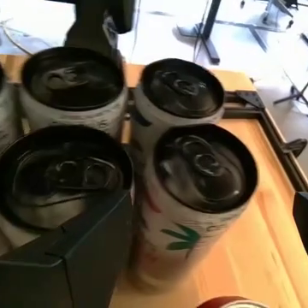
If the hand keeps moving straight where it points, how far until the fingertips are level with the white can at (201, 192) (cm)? 1.8 cm
